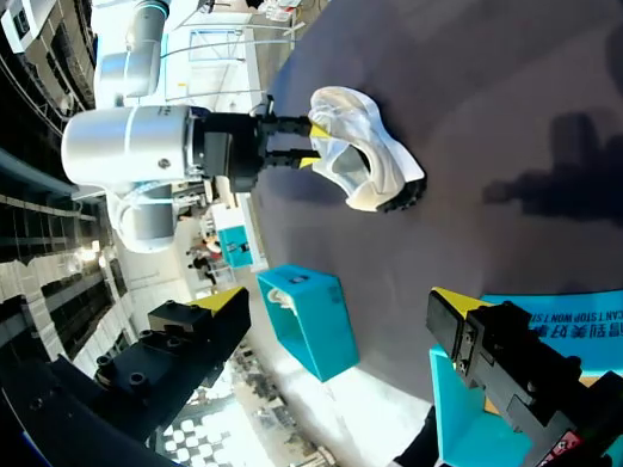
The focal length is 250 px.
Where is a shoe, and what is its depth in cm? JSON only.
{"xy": [370, 148], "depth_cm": 36.0}
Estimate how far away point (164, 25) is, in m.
0.45
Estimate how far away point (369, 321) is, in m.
0.57
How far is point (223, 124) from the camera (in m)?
0.28
